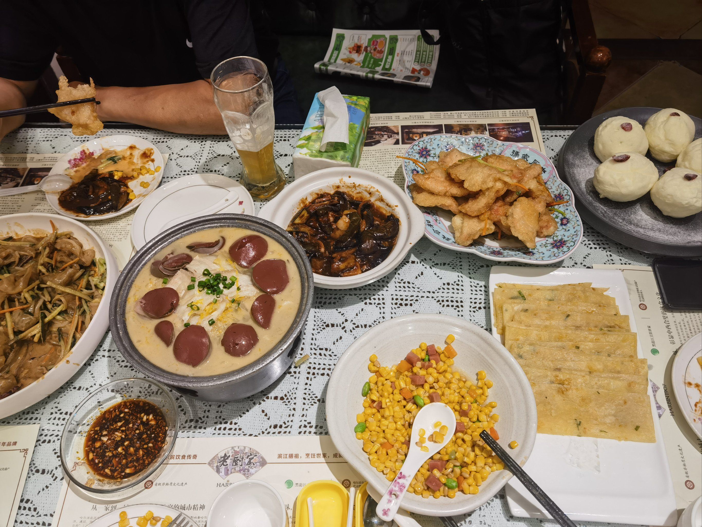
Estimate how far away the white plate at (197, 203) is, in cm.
87.3
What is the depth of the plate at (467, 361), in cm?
68.2
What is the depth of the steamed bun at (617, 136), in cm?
89.6
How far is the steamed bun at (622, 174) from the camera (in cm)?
85.2
